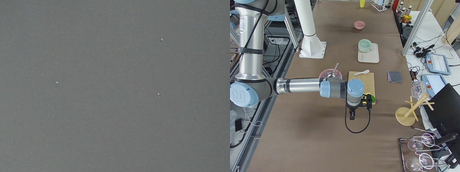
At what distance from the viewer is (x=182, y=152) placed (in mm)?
355

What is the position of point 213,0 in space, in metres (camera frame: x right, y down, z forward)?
(0.087, -0.076, 0.377)

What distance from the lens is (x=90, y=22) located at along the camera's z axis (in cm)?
37.1

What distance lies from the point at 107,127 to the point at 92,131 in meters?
0.014

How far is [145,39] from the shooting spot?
0.370 metres

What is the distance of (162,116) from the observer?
0.360 meters

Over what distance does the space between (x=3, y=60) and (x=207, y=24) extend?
184 mm

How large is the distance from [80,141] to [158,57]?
102 mm

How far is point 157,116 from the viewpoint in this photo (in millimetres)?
359

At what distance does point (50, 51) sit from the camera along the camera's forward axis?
36.6cm

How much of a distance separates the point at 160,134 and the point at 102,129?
0.052 metres

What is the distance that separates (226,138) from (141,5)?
0.462 ft

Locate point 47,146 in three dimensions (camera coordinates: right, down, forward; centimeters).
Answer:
(-6.0, 5.3, 35.3)

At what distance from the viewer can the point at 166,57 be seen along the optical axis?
368 mm

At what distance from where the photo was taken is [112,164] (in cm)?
35.2

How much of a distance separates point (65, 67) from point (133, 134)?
8.5 cm

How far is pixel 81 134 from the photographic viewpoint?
355 millimetres

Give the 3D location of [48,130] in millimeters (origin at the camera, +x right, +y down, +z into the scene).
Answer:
(-59, 39, 355)
